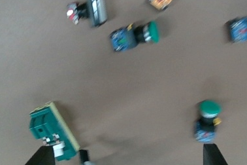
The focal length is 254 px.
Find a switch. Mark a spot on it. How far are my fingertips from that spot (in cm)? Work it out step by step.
Where the fingertips would meet: at (129, 148), depth: about 16.4 cm
Switch: at (53, 132), depth: about 48.2 cm
Ahead = object depth - fingertip depth = 48.2 - 16.4 = 31.8 cm
Right of the fingertips: about -16.7 cm
Down from the fingertips: about 8.5 cm
Total distance = sqrt(ahead^2 + right^2 + down^2) = sqrt(31.8^2 + (-16.7)^2 + 8.5^2) = 36.9 cm
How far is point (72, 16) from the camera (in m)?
0.430
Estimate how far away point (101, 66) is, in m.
0.475
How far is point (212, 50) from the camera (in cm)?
45.2
